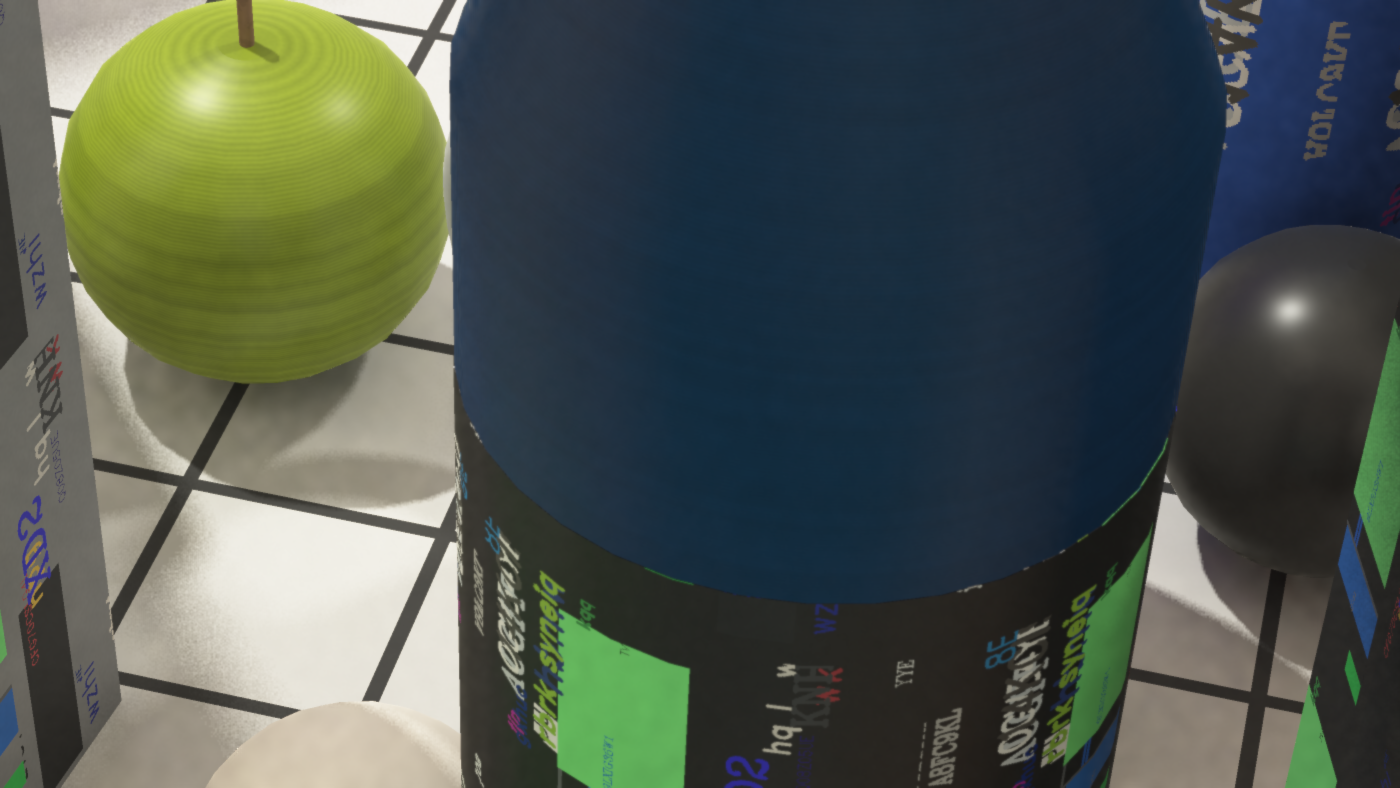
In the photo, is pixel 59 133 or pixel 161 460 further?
pixel 59 133

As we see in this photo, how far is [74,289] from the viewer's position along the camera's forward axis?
576 mm

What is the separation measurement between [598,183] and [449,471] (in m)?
0.256

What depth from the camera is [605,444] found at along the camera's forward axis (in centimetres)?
30.8

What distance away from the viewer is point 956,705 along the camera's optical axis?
0.326 meters

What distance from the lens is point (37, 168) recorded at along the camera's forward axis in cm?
42.7

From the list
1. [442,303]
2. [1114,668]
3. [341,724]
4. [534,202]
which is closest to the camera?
[534,202]

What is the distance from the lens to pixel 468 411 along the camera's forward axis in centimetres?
33.0

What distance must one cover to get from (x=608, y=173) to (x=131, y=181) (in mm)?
244

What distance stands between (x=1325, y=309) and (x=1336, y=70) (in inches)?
1.71

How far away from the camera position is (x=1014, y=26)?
284mm

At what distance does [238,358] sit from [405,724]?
112 millimetres

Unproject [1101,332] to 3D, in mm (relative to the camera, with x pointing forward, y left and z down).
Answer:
(301, -37, -6)

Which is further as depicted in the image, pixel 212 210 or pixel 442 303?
pixel 442 303

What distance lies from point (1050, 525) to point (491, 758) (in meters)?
0.076

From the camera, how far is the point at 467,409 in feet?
1.084

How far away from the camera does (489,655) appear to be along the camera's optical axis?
34.6cm

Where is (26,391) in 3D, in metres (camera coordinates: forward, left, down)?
(0.441, 0.092, 0.000)

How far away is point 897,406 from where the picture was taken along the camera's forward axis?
0.296 metres

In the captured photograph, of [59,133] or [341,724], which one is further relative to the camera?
[59,133]

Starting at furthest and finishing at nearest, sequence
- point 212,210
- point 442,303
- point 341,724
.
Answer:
point 442,303
point 212,210
point 341,724

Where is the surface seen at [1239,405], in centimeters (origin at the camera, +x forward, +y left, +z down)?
(50.0, -8.3, 0.2)
